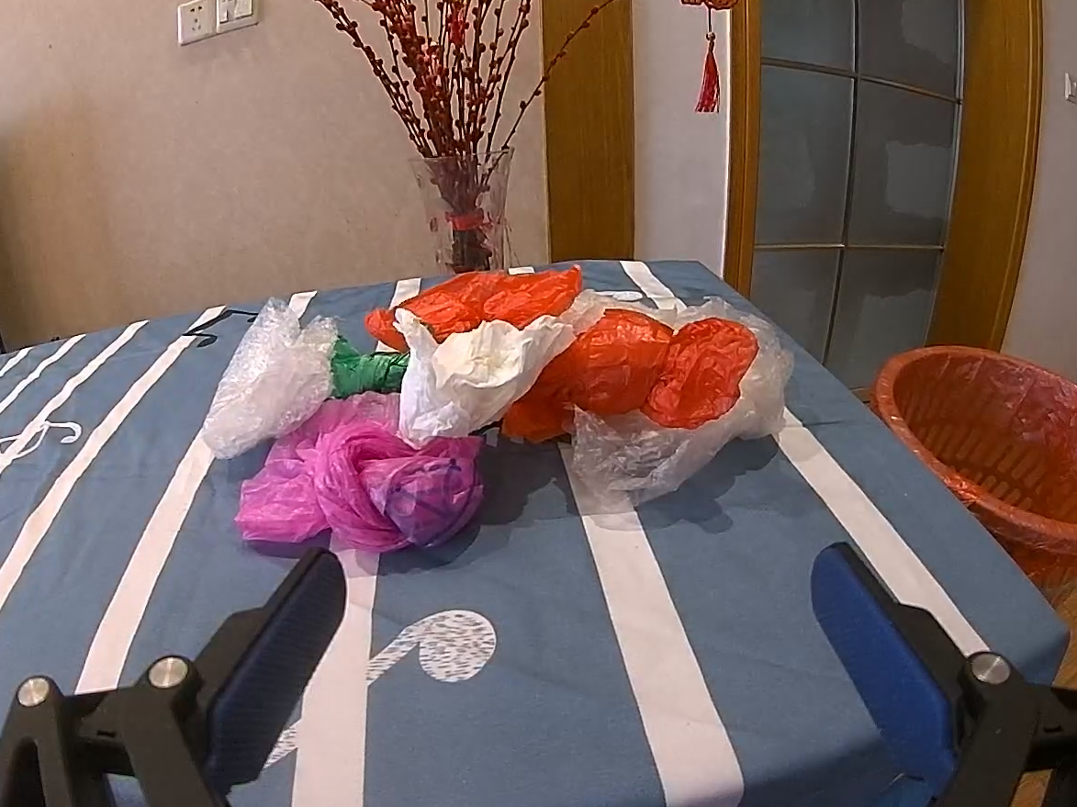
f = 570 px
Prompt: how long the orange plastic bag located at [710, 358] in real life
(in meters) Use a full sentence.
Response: Lengthwise, the orange plastic bag located at [710, 358] comes in at around 0.058 m.

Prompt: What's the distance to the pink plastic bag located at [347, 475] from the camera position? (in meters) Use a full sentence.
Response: Relative to the camera, the pink plastic bag located at [347, 475] sits at a depth of 0.242 m.

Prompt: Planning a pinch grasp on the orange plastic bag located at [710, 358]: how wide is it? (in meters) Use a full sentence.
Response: The orange plastic bag located at [710, 358] is roughly 0.040 m across.

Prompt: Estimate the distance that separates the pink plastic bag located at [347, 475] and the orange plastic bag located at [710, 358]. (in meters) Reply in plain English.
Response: Straight-line distance, the pink plastic bag located at [347, 475] to the orange plastic bag located at [710, 358]: 0.179 m.

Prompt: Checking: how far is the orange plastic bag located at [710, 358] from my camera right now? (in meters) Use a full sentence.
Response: In camera coordinates, the orange plastic bag located at [710, 358] has a depth of 0.265 m.

